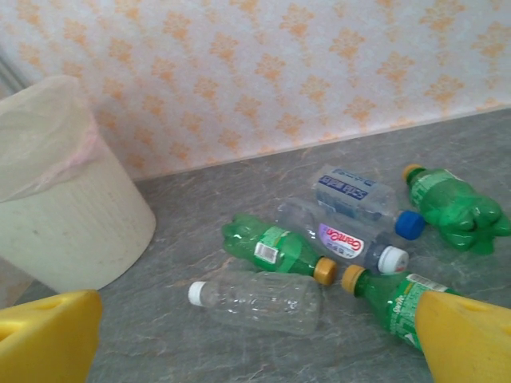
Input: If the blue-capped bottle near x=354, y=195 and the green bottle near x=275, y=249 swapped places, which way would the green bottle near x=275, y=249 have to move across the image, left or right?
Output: right
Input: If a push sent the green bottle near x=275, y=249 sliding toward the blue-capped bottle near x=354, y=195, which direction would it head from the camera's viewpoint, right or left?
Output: right
